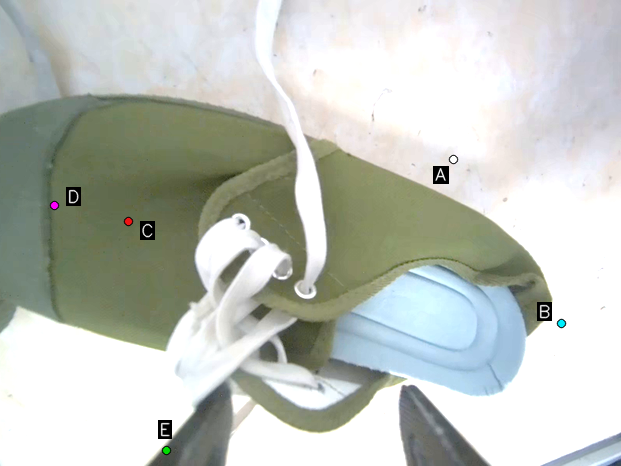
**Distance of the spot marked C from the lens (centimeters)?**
I'd say 10.4 centimetres.

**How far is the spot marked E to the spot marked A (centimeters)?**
About 17.8 centimetres, straight-line.

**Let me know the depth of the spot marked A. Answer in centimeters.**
That's 15.7 centimetres.

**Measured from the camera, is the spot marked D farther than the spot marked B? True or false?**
False.

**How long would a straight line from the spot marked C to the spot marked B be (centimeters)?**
Roughly 30.3 centimetres in a straight line.

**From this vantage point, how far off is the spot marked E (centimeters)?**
Around 6.1 centimetres.

